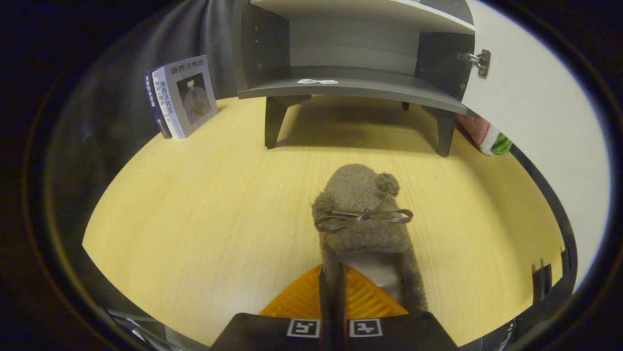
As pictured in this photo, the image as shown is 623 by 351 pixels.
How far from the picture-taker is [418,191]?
0.246 metres

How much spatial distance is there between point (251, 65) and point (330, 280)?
1.021ft

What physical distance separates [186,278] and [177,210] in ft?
0.415

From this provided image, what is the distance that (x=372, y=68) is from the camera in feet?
1.464

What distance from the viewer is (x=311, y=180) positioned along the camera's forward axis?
272mm

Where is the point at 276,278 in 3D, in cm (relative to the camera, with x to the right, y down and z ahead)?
(-3.9, 11.6, 16.4)

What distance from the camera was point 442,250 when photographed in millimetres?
170

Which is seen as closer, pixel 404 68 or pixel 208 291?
pixel 208 291

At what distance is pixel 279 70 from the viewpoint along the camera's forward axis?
0.345 meters

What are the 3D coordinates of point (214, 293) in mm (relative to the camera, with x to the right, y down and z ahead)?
(-111, 137, 148)

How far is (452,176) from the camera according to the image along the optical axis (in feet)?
0.884

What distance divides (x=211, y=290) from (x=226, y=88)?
836 millimetres

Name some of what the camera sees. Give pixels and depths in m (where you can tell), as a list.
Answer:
- grey shoe cabinet (353, 85): 0.238 m
- yellow wooden tabletop (201, 222): 0.222 m
- grey-brown fuzzy slipper (362, 211)

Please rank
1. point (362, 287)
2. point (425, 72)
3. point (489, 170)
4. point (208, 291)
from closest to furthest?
point (362, 287) → point (208, 291) → point (489, 170) → point (425, 72)

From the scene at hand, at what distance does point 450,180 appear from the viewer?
0.261 metres

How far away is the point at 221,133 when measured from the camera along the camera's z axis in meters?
0.412

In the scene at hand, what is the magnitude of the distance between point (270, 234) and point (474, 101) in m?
0.357
